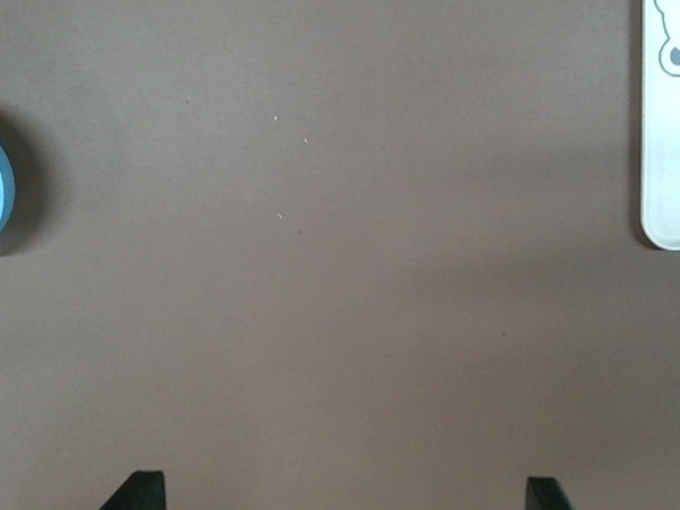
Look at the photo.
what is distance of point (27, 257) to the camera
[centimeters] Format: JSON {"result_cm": 58}
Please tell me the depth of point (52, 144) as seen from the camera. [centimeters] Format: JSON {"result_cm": 55}
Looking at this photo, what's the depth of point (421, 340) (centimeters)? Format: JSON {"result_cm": 58}
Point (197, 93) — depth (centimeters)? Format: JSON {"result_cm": 54}
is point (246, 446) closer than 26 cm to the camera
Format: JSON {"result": false}
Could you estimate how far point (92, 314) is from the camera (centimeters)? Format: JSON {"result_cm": 59}
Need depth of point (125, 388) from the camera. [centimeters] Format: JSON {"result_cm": 60}
